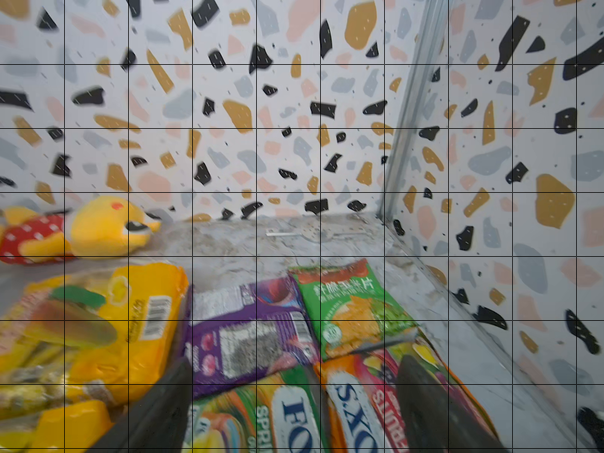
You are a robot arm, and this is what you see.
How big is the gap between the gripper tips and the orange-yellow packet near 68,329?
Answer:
10.1 inches
